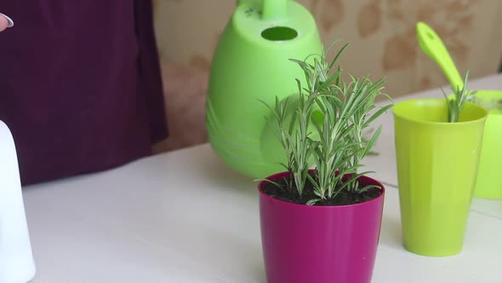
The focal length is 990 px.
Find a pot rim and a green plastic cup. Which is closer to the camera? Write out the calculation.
Pot rim: at (317, 207), depth ≈ 88.2 cm
Green plastic cup: at (436, 172), depth ≈ 99.6 cm
Comparison: 88.2 < 99.6
Answer: pot rim
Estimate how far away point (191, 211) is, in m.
1.158
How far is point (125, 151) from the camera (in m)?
1.337
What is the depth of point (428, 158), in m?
0.995
